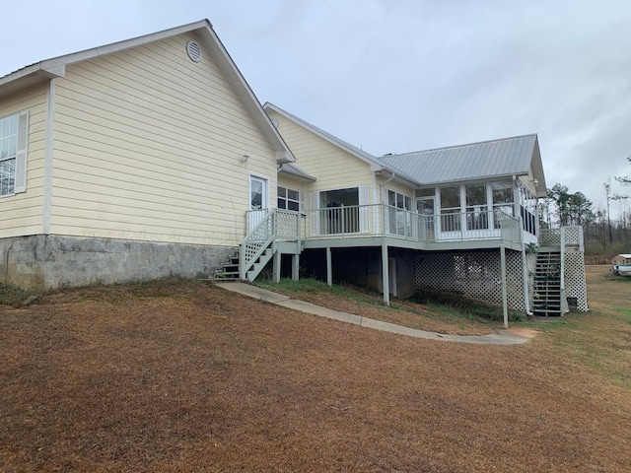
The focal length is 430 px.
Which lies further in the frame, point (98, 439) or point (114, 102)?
point (114, 102)

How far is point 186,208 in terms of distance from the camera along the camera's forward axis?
11000 millimetres

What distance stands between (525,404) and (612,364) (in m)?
4.37

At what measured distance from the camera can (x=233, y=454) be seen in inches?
129

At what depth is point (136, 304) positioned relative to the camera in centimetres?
777

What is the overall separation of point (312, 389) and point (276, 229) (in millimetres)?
8125

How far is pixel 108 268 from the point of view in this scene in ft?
29.6

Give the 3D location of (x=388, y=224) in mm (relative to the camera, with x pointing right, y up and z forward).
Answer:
(2478, 416, 14336)

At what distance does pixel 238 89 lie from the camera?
1289 centimetres

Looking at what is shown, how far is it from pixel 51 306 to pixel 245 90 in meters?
8.28

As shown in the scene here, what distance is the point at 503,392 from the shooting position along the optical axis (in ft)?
18.1

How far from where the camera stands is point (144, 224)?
9875 mm

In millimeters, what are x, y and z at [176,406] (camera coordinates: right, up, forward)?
(-1318, -1618, 4043)

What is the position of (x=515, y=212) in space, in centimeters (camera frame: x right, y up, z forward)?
(781, 94, 1662)

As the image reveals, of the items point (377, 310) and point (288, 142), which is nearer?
point (377, 310)

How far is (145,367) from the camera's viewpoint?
494 centimetres

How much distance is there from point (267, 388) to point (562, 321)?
44.6 ft

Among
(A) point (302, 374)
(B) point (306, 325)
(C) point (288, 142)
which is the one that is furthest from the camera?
(C) point (288, 142)

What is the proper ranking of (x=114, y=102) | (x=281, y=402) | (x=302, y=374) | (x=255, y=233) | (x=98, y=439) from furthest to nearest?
(x=255, y=233) > (x=114, y=102) > (x=302, y=374) > (x=281, y=402) > (x=98, y=439)

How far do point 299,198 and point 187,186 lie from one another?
669 centimetres

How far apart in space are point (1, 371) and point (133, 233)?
5494 millimetres

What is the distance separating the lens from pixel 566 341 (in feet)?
34.3

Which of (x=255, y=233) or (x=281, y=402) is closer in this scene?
(x=281, y=402)
